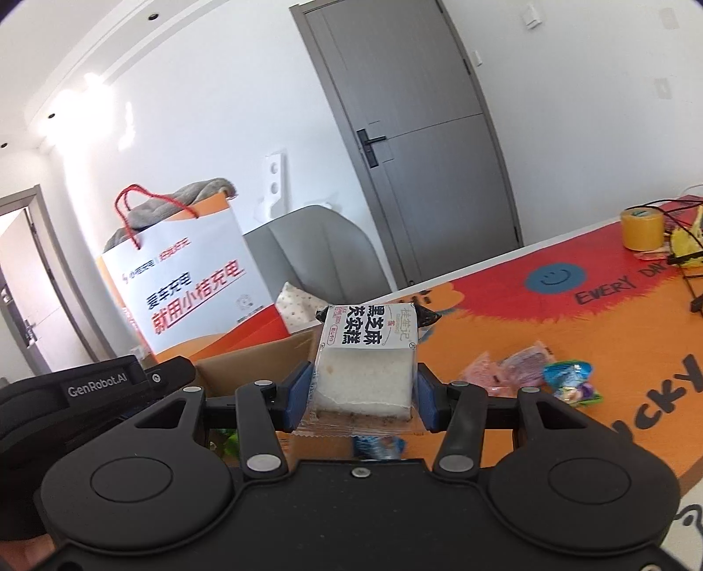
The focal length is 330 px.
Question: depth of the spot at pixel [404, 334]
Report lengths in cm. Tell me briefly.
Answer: The camera is 13 cm from the spot at pixel [404, 334].

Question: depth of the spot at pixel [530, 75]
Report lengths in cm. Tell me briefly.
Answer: The camera is 100 cm from the spot at pixel [530, 75].

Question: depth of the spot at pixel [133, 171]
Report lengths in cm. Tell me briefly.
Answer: The camera is 175 cm from the spot at pixel [133, 171].

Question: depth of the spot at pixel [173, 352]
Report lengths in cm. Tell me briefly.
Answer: The camera is 39 cm from the spot at pixel [173, 352].

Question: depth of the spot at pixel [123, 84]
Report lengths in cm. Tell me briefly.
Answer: The camera is 150 cm from the spot at pixel [123, 84].

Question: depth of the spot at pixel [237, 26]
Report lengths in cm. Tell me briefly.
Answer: The camera is 141 cm from the spot at pixel [237, 26].

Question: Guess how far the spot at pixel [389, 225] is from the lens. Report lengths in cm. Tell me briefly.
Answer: I'd estimate 190 cm.

